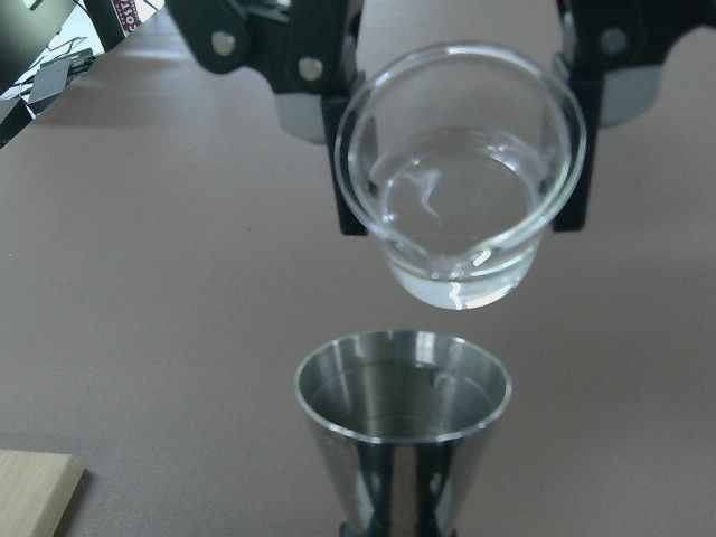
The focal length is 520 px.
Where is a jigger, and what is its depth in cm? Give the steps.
Pixel: (401, 405)
Edge pixels: (313, 433), (487, 433)
Apparent size = 487 - 313 = 174 px
Real size ~ 4.0 cm
Distance = focal length * real size / apparent size = 520 * 4.0 / 174 = 12.0 cm
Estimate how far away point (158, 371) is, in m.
0.358
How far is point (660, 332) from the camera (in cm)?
34.8
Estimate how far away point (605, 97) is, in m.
0.109
